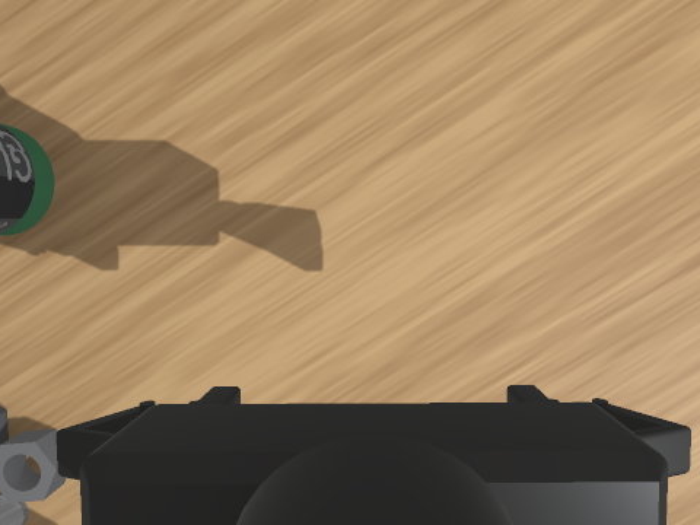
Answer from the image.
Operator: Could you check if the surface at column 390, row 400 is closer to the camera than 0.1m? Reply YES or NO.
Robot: NO.
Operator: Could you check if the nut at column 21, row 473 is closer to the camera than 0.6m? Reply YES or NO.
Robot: YES.
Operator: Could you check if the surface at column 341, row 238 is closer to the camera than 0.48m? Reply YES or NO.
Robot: YES.
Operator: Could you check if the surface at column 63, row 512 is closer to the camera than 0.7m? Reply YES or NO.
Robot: YES.
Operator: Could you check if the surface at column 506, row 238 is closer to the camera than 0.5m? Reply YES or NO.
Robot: YES.
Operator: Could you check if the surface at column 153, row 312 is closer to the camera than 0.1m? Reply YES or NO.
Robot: NO.
